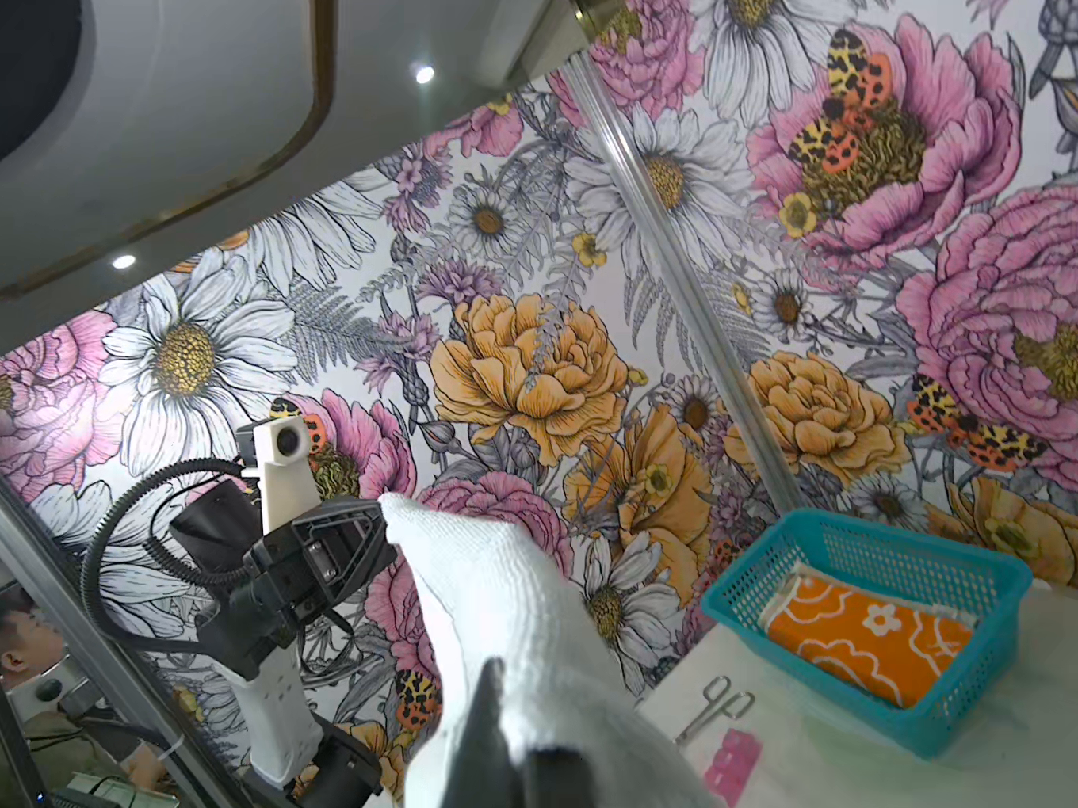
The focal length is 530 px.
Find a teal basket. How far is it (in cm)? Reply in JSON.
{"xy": [898, 562], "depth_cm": 78.3}
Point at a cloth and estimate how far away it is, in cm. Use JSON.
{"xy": [555, 711], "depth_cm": 7.4}
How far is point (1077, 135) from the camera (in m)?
0.492
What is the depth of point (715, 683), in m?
0.855
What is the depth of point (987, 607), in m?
0.676
